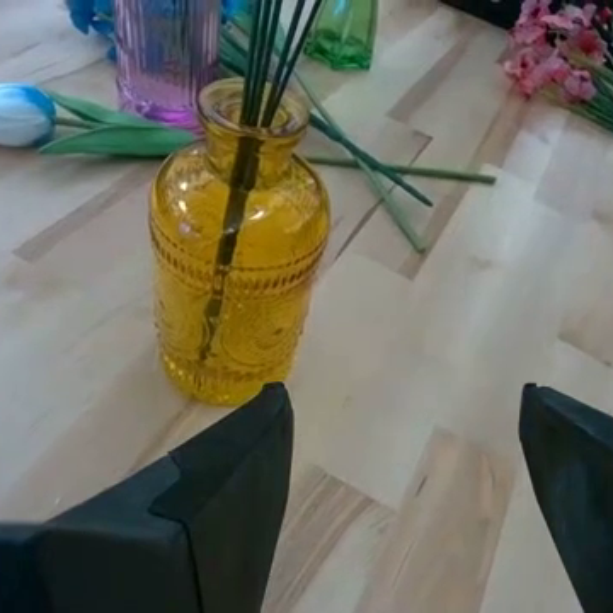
> If a sensor reports each object's distance from the lens in meters, which reading would be higher, the yellow vase at pixel (240, 230) or the purple vase at pixel (169, 28)?
the purple vase
> If someone said the yellow vase at pixel (240, 230) is nearer the camera than the purple vase at pixel (169, 28), would they be wrong or right?
right
